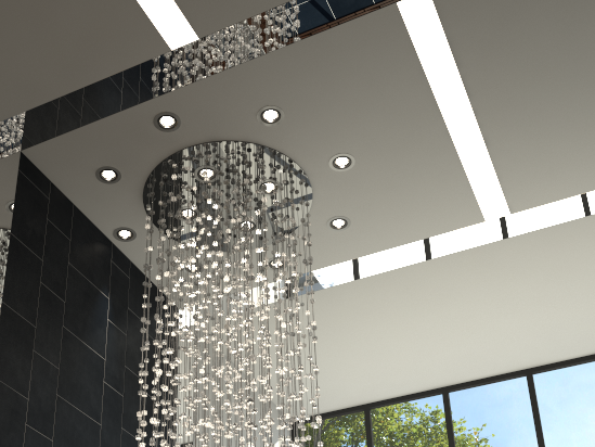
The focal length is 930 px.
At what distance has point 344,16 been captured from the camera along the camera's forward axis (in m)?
6.08

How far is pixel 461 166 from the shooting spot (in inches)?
284

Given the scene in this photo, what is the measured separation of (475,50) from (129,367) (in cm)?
343

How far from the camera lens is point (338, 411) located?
10.3 meters

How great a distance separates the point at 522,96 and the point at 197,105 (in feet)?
7.15

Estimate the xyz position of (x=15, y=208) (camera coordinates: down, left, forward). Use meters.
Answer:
(-0.11, 1.96, 6.52)

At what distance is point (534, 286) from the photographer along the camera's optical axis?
8.51 metres

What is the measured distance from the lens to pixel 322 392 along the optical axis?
993cm

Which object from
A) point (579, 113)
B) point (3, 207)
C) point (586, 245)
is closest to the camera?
point (3, 207)

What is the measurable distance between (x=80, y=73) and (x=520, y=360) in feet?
17.9

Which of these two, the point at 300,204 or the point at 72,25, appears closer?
the point at 72,25

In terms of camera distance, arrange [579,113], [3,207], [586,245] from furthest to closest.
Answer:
1. [586,245]
2. [579,113]
3. [3,207]

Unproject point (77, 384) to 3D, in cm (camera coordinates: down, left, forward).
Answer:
(114, 158, 655)

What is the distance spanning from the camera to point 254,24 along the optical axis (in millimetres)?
6077

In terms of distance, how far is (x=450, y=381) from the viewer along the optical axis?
9851mm

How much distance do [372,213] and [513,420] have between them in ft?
10.5

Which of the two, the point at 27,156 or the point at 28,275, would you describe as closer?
the point at 28,275

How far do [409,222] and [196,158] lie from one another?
6.03 ft

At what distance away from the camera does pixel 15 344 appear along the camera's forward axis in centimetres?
601

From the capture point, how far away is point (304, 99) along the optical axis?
6.59 meters

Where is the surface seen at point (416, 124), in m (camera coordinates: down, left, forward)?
(-0.66, -0.82, 6.84)

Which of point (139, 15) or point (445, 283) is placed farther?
point (445, 283)

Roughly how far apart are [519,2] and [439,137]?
1.16m
